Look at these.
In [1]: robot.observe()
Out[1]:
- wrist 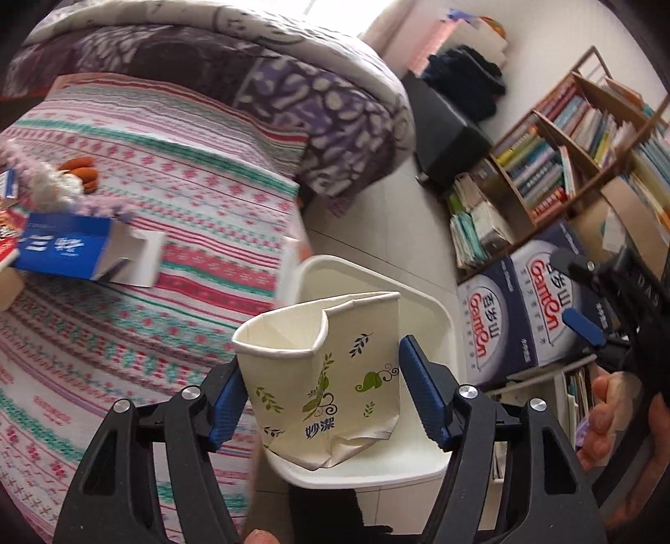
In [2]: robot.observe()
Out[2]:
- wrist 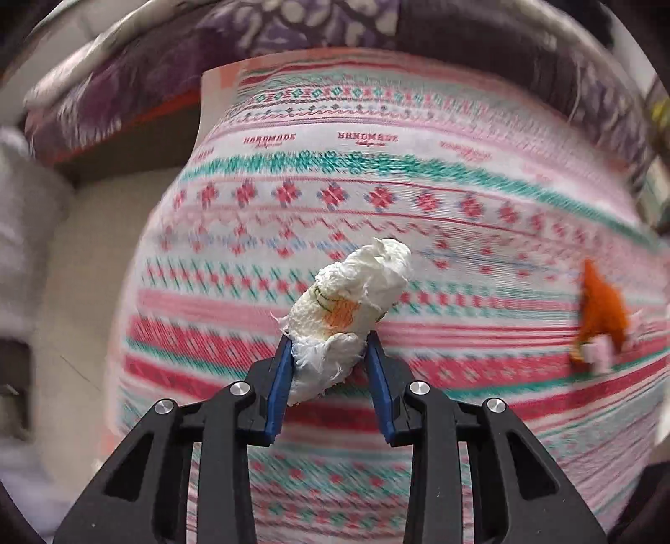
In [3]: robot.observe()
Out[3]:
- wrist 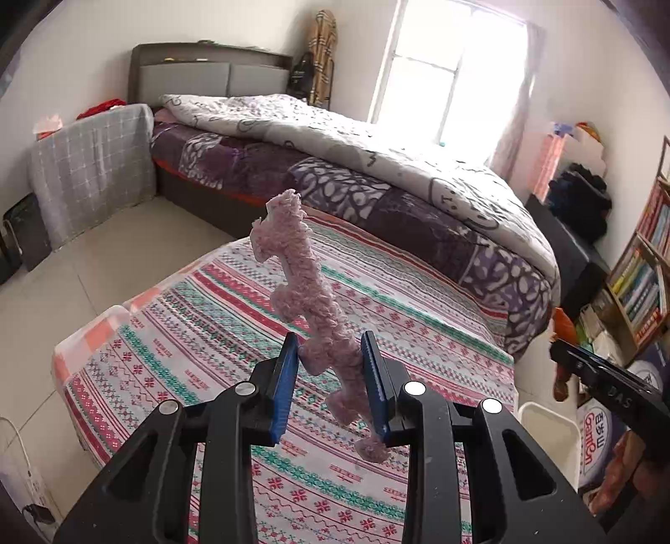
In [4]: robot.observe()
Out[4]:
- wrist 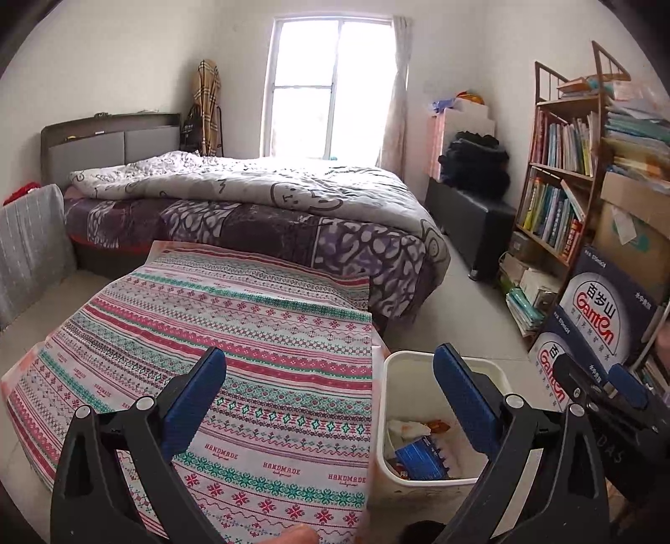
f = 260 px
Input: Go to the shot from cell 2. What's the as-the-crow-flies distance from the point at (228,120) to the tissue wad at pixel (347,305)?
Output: 8.2 inches
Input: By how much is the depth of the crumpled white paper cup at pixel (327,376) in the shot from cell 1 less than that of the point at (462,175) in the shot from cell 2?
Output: 1.4 inches
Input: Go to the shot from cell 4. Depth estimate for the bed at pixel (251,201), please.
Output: 28.7 inches
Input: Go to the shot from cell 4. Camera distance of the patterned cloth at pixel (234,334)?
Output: 15.7 inches
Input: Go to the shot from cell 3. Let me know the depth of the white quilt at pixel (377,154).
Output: 26.6 inches
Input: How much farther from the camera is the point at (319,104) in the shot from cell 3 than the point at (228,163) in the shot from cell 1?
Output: 79.6 inches
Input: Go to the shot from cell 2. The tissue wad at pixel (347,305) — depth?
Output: 4.2 inches
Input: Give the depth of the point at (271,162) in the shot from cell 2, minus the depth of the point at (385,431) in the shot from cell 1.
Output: 1.9 inches
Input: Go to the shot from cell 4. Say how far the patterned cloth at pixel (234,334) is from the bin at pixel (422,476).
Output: 17.6 inches
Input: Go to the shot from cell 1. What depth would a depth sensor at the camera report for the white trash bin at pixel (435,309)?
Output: 12.9 inches
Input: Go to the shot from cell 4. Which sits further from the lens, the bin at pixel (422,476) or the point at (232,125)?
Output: The point at (232,125)
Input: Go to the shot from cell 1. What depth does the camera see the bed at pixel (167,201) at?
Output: 8.3 inches
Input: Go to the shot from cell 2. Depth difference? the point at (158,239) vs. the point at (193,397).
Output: 1.2 inches
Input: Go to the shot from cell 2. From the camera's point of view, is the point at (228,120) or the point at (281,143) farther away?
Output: The point at (228,120)
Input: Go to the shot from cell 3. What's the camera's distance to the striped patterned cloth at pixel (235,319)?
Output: 14.4 inches
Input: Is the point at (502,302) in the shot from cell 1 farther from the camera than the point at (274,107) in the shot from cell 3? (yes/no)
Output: No
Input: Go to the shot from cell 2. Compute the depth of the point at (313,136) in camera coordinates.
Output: 6.6 inches
